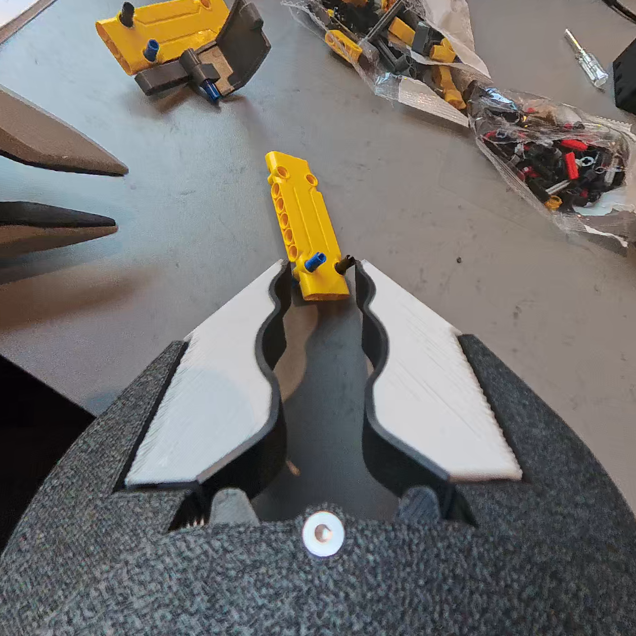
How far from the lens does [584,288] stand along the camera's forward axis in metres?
0.192

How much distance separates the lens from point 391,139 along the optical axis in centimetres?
20.2

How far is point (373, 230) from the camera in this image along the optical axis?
7.04 inches

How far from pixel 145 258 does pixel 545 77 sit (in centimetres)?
30.0

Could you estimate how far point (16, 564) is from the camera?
2.14 inches

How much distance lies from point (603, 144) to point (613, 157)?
0.051ft

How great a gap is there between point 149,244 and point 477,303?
153 millimetres

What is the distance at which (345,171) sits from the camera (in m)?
0.188

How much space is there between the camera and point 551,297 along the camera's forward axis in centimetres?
18.6

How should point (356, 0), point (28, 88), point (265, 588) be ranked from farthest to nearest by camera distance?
point (356, 0) > point (28, 88) > point (265, 588)

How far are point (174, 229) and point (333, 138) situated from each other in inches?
3.92

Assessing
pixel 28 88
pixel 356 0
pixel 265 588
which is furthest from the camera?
pixel 356 0

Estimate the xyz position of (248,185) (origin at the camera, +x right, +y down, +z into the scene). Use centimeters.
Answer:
(-3.4, -6.4, 17.4)

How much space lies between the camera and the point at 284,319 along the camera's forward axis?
0.154m

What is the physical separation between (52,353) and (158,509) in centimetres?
10.3

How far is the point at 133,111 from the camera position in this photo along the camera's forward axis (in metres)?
0.175

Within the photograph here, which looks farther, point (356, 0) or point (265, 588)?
point (356, 0)

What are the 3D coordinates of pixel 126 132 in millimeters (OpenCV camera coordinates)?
(-91, -88, 170)

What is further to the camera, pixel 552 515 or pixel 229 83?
pixel 229 83

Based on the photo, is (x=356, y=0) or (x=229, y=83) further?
(x=356, y=0)

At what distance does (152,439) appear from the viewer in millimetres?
71

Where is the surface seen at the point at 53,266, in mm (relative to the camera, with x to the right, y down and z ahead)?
(-103, -20, 144)

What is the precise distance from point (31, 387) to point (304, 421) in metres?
0.197
